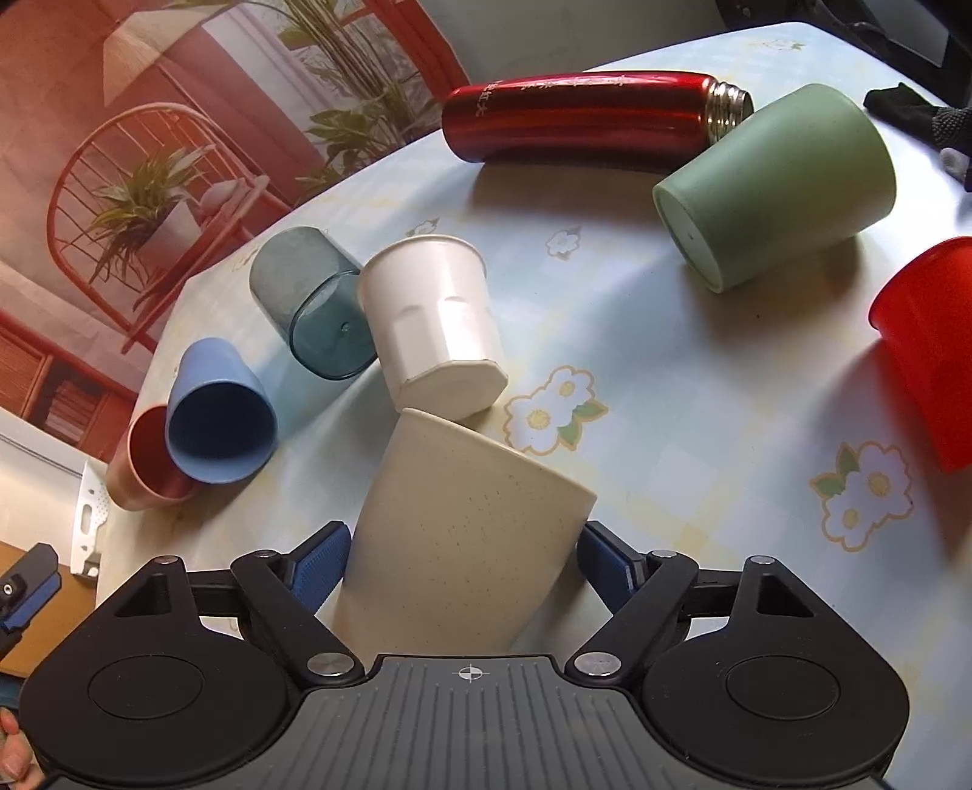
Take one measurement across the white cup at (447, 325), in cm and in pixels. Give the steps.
Actual size ≈ 5.3 cm
Edge pixels: (374, 342), (493, 316)
Size in pixels = sqrt((493 - 374)^2 + (342 - 316)^2) = 122 px
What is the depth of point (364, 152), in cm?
83.0
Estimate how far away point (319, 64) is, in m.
0.65
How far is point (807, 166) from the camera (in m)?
0.11
